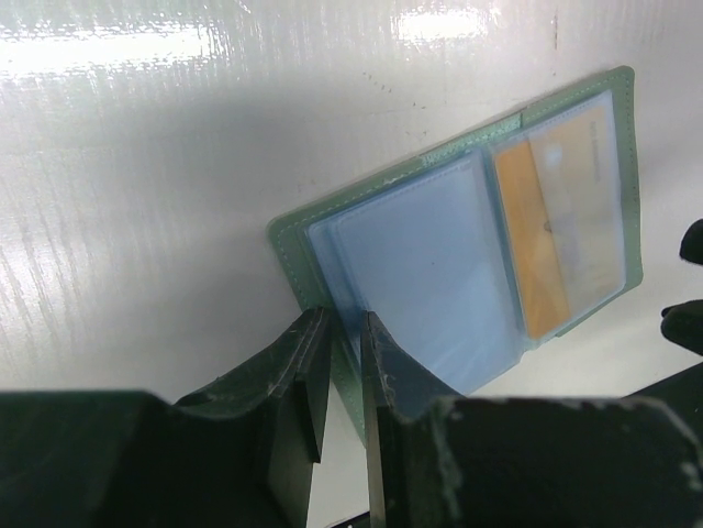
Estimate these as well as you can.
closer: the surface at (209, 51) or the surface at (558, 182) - The surface at (209, 51).
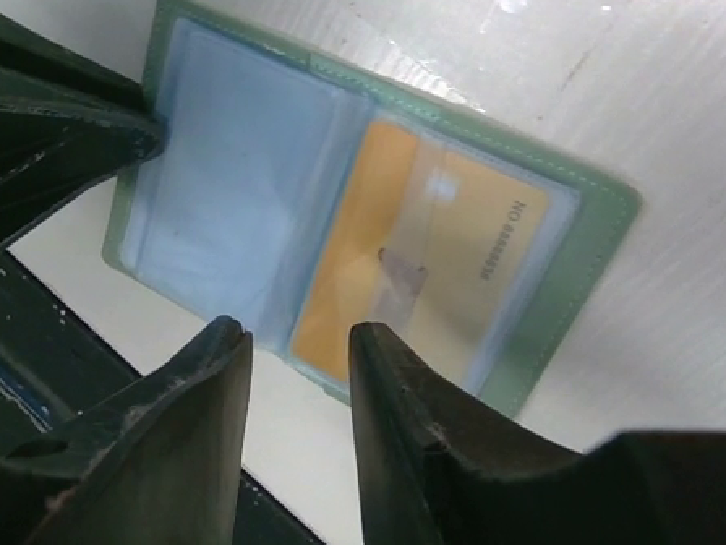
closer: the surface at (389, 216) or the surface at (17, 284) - The surface at (389, 216).
